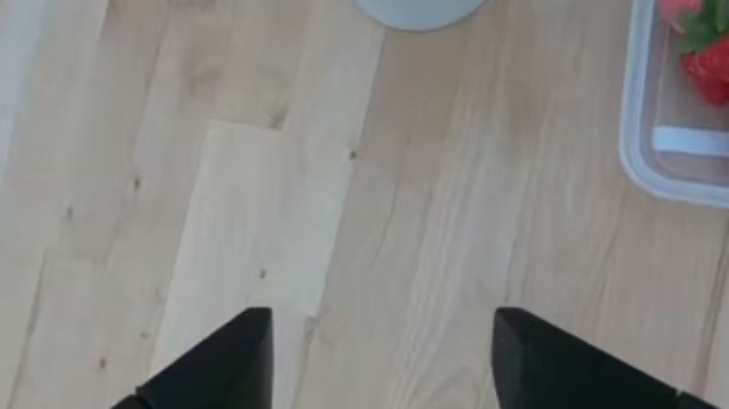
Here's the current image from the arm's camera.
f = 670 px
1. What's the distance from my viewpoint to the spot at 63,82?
roughly 43.3 centimeters
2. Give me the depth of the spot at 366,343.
roughly 36.3 centimeters
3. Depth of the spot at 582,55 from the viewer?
roughly 35.7 centimeters
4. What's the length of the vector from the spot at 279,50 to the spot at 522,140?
roughly 15.0 centimeters
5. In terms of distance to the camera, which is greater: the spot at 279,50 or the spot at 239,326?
the spot at 279,50
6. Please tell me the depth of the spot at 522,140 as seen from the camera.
roughly 35.8 centimeters
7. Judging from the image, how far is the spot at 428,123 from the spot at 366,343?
roughly 12.4 centimeters
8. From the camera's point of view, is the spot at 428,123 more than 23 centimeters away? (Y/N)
Y
